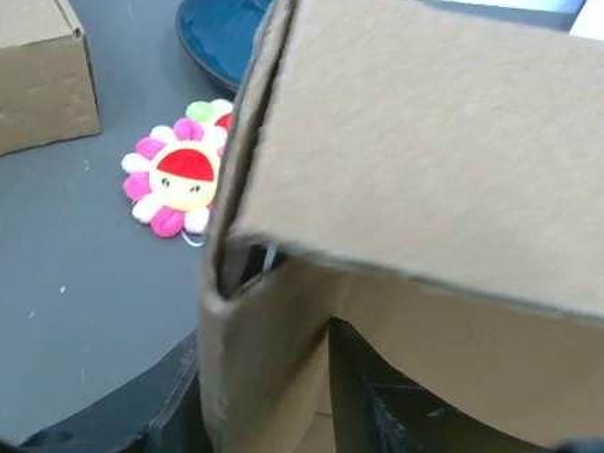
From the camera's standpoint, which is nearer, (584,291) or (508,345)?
(584,291)

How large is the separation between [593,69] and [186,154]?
23.0cm

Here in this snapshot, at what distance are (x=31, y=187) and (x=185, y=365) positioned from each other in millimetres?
228

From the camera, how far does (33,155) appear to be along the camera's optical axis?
30.8 cm

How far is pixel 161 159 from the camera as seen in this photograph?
0.289m

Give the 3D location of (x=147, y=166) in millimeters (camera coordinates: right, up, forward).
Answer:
(-82, 31, 289)

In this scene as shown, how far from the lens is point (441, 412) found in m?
0.084

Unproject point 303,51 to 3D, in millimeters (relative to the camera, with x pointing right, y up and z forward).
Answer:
(0, 27, 87)

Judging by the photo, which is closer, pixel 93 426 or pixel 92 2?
pixel 93 426

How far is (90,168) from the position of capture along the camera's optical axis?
30.8 centimetres

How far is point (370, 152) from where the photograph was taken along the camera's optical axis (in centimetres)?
8.1

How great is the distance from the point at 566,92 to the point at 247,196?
0.049 meters

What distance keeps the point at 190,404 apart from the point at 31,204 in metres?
0.229

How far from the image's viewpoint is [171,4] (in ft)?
1.443

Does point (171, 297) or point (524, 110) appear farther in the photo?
point (171, 297)

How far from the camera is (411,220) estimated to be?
7.7 centimetres

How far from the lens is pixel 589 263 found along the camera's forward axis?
0.252 feet

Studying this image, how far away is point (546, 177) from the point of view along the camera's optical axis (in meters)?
0.081

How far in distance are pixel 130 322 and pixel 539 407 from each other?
0.171 meters

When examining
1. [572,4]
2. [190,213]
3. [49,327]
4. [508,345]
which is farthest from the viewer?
[572,4]

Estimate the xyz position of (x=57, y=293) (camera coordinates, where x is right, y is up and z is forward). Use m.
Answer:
(-0.116, -0.031, 0.251)

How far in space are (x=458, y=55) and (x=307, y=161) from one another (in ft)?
0.100

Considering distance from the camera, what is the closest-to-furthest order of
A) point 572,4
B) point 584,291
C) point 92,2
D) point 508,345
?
point 584,291 < point 508,345 < point 92,2 < point 572,4
